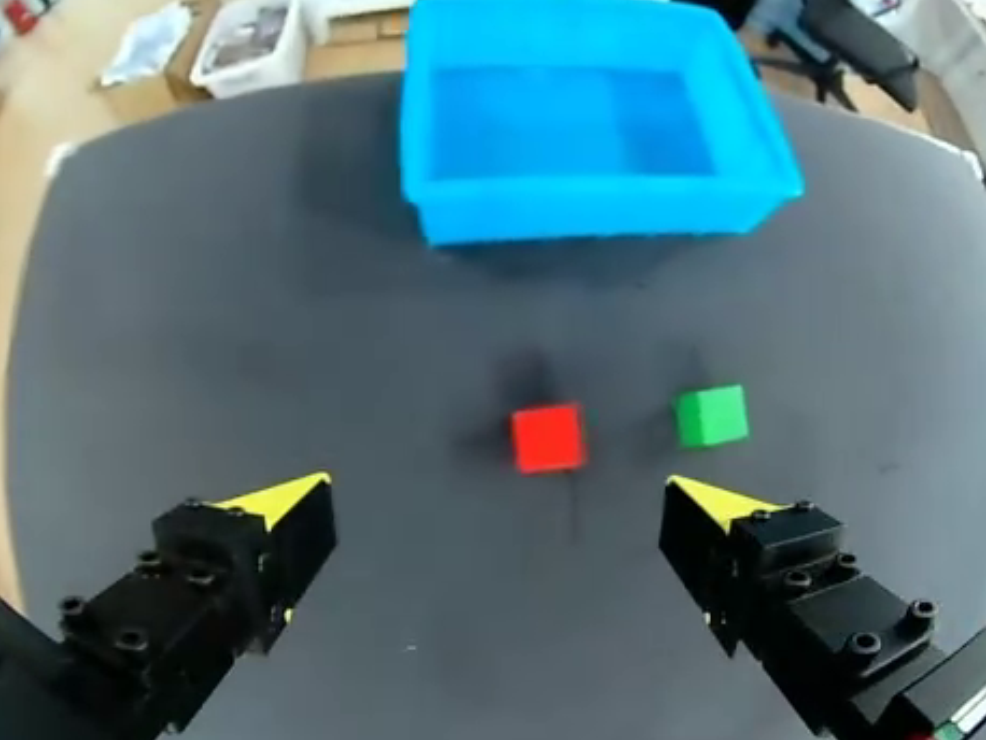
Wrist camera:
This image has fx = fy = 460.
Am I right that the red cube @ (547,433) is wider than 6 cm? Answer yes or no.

no

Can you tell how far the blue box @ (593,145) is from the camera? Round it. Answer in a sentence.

The estimated depth of the blue box @ (593,145) from the camera is 30 cm.

